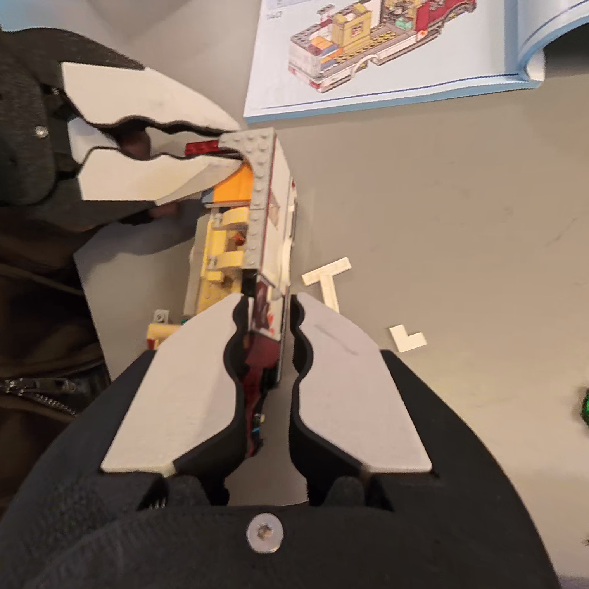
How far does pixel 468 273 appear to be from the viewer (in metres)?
0.20

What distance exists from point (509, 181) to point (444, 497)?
0.21 metres

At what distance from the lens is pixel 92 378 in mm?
229

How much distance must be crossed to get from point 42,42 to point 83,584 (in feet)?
0.73

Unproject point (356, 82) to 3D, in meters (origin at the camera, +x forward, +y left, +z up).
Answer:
(0.244, -0.043, 0.152)

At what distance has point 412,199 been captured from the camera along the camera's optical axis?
217mm

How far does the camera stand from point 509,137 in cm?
21.3

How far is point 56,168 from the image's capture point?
16.7 cm

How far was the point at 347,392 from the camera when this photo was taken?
0.261 ft

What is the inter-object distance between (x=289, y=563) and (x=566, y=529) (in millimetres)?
191

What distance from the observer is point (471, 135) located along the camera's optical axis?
21.9 cm

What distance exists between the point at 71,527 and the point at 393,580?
5.3 cm

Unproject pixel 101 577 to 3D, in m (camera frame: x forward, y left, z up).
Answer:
(0.040, 0.028, -0.041)

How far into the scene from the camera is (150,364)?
3.34 inches

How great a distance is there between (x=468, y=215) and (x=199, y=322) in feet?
0.59

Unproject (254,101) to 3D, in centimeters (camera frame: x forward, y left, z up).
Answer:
(26.2, 3.5, 15.4)

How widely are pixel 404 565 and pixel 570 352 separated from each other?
184 millimetres

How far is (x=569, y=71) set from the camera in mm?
216
